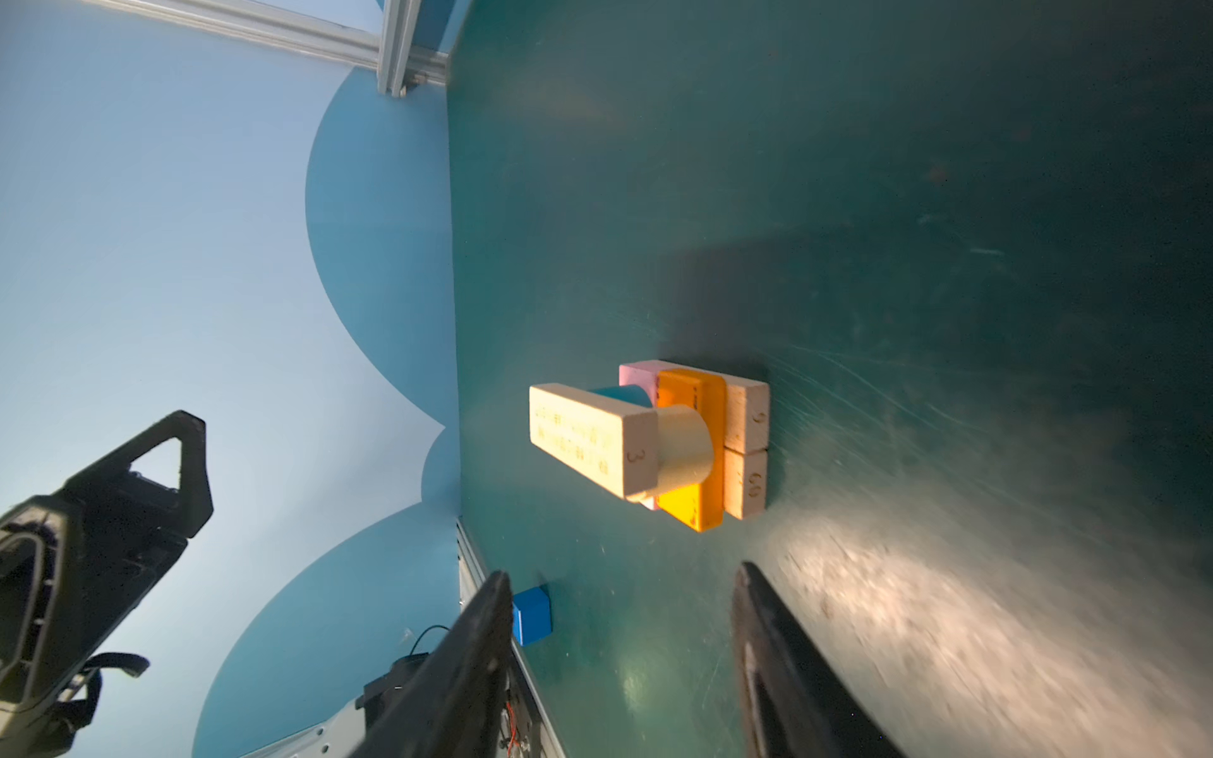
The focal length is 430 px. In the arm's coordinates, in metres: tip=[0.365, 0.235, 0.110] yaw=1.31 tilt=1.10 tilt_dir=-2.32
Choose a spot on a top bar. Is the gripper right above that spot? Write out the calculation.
Top bar: at (591, 436)
Going straight down, the gripper lands at: (851, 500)
Error right in the picture ≈ -0.048 m
Error up in the picture ≈ 0.020 m
Picture right, in the arm's axes = (cos(yaw), sin(yaw)) = (cos(1.31), sin(1.31)) = (0.258, 0.966)
Picture up, in the arm's axes = (-sin(yaw), cos(yaw)) = (-0.966, 0.258)
Move = error right × picture right + error up × picture up = -0.048 × (0.258, 0.966) + 0.020 × (-0.966, 0.258) = (-0.032, -0.041) m
New position = tip + move = (0.365, 0.235) + (-0.032, -0.041) = (0.333, 0.194) m
Length of the move = √((-0.032)² + (-0.041)²) = 0.052 m
Lined up (within 0.02 m)? 0.052 ≥ 0.02, so no
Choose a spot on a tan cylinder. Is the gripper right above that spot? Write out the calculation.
Tan cylinder: at (683, 450)
Going straight down, the gripper lands at: (851, 500)
Error right in the picture ≈ -0.038 m
Error up in the picture ≈ 0.014 m
Picture right, in the arm's axes = (cos(yaw), sin(yaw)) = (cos(1.31), sin(1.31)) = (0.258, 0.966)
Picture up, in the arm's axes = (-sin(yaw), cos(yaw)) = (-0.966, 0.258)
Move = error right × picture right + error up × picture up = -0.038 × (0.258, 0.966) + 0.014 × (-0.966, 0.258) = (-0.023, -0.033) m
New position = tip + move = (0.365, 0.235) + (-0.023, -0.033) = (0.342, 0.202) m
Length of the move = √((-0.023)² + (-0.033)²) = 0.040 m
Lined up (within 0.02 m)? 0.040 ≥ 0.02, so no
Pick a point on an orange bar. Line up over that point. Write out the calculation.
Orange bar: at (699, 393)
Going straight down, the gripper lands at: (851, 500)
Error right in the picture ≈ -0.044 m
Error up in the picture ≈ 0.032 m
Picture right, in the arm's axes = (cos(yaw), sin(yaw)) = (cos(1.31), sin(1.31)) = (0.258, 0.966)
Picture up, in the arm's axes = (-sin(yaw), cos(yaw)) = (-0.966, 0.258)
Move = error right × picture right + error up × picture up = -0.044 × (0.258, 0.966) + 0.032 × (-0.966, 0.258) = (-0.042, -0.034) m
New position = tip + move = (0.365, 0.235) + (-0.042, -0.034) = (0.323, 0.201) m
Length of the move = √((-0.042)² + (-0.034)²) = 0.054 m
Lined up before the move (within 0.02 m)? 0.054 ≥ 0.02, so no
